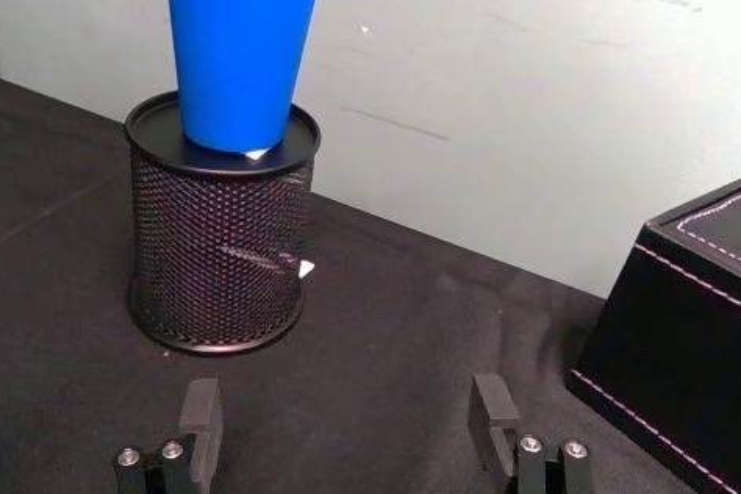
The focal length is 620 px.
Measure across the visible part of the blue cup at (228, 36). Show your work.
Physical size ≈ 4.9 cm
Endpoints: (172, 32), (303, 43)
Size in the image = √((303 - 172)² + (43 - 32)²) = 131 px
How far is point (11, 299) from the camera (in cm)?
30.0
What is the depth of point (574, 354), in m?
0.312
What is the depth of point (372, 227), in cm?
39.3
